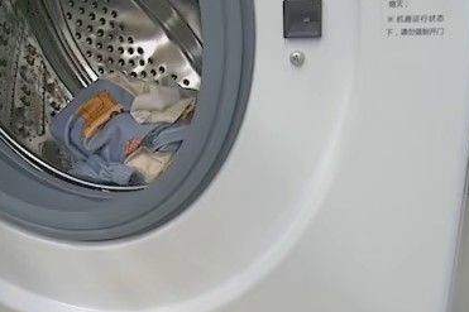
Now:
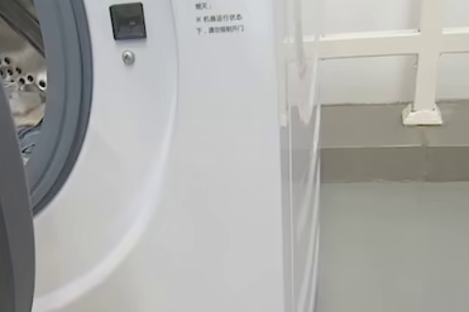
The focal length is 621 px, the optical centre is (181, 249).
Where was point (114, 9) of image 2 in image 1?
[288, 3]
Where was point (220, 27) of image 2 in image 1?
[416, 28]
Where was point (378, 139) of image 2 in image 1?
out of view
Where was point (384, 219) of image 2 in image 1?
out of view
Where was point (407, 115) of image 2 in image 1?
out of view
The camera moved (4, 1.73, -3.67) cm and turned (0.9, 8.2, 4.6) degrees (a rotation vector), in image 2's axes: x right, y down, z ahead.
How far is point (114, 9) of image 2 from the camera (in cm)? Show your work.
Same point in image 1: (288, 3)
Lens distortion: small
Without the rotation = (288, 3) rotated by (-0.9, -8.2, -4.6) degrees = (179, 13)
Parallax in x = 179 - 114 = 65 px
Pixels from centre = 179 - 181 = -2 px
Depth = (focal length * move right - pixels from centre * move ahead) / parallax = (621 * 4 - (-2) * (-3.67)) / 65 = (2484 - 7.34) / 65 = 2476.66 / 65 = 38.1 cm
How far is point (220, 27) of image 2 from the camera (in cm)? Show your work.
Same point in image 1: (416, 28)
Lens distortion: small
Without the rotation = (416, 28) rotated by (-0.9, -8.2, -4.6) degrees = (301, 34)
Parallax in x = 301 - 220 = 81 px
Pixels from centre = 301 - 181 = 120 px
Depth = (focal length * move right - pixels from centre * move ahead) / parallax = (621 * 4 - 120 * (-3.67)) / 81 = (2484 - (-440.4)) / 81 = 2924.4 / 81 = 36.1 cm
